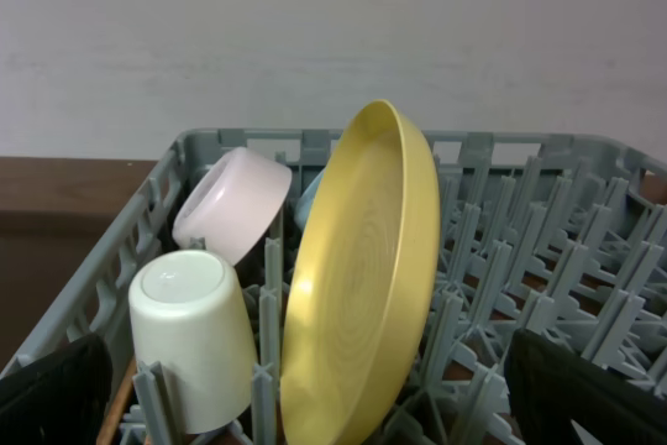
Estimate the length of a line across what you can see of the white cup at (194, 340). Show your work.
Physical size ≈ 6.2 cm
Edge pixels: (135, 355), (249, 327)
Apparent size = √((249 - 135)² + (355 - 327)²) = 117 px
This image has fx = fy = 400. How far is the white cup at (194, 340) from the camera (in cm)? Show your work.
Depth = focal length × physical size / apparent size = 400 × 6.2 / 117 = 21.2 cm
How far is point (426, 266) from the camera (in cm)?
13.1
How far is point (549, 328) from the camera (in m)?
0.31
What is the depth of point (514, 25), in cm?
51.7
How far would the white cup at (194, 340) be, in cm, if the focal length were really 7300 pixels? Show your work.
Depth = focal length × physical size / apparent size = 7300 × 6.2 / 117 = 386.8 cm
